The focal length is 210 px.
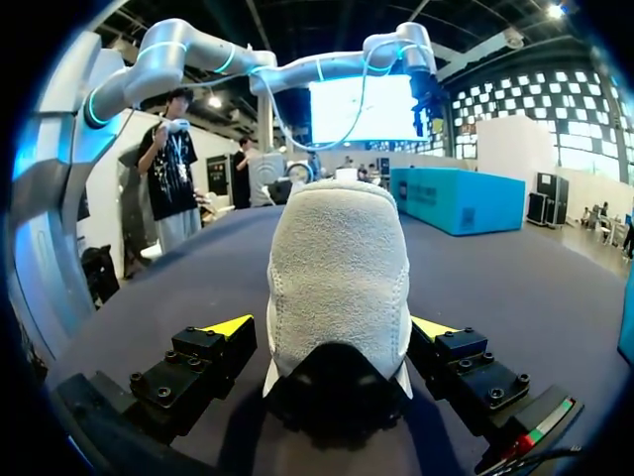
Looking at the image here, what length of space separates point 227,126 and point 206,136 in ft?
2.92

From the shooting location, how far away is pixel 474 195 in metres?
0.36

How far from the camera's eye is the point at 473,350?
2.40 inches

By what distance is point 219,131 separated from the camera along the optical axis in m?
4.49

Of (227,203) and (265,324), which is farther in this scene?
(227,203)

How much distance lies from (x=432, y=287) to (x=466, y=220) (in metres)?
0.25

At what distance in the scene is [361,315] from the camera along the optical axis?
2.08 inches

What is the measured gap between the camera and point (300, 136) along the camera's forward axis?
492.1cm

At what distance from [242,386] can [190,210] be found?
143.8cm

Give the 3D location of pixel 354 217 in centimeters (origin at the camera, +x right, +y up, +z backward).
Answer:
(0.6, 0.7, -5.4)

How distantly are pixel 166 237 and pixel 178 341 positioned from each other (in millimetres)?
1356

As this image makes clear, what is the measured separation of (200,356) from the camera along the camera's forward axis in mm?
63

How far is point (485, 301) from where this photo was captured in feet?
0.58

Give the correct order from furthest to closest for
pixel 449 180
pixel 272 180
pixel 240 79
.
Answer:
pixel 240 79 > pixel 272 180 > pixel 449 180

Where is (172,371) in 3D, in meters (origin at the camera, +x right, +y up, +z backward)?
(-0.055, -0.045, -0.047)

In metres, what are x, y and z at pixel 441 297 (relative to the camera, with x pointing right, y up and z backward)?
(0.121, -0.058, -0.200)

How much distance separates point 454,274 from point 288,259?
260mm

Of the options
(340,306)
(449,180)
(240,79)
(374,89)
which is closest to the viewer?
(340,306)

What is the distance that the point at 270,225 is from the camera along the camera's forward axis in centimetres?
54.9

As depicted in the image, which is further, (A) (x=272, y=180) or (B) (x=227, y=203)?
(B) (x=227, y=203)

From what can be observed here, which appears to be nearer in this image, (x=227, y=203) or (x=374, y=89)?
(x=374, y=89)

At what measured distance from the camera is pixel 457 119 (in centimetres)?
423.3

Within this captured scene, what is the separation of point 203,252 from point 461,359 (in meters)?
0.43
